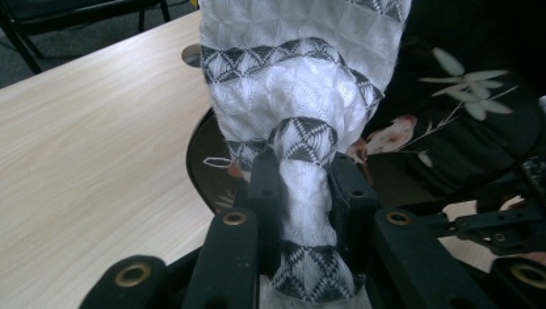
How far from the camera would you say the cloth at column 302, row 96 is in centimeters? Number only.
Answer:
9.0
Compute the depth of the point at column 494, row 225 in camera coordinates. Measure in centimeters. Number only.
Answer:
19.6
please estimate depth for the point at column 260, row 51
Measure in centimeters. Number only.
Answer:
10.1
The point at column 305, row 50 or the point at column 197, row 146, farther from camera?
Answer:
point at column 197, row 146
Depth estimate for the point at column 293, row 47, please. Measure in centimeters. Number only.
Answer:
9.8
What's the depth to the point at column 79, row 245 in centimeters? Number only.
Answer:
26.2
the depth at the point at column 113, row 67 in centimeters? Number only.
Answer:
37.2
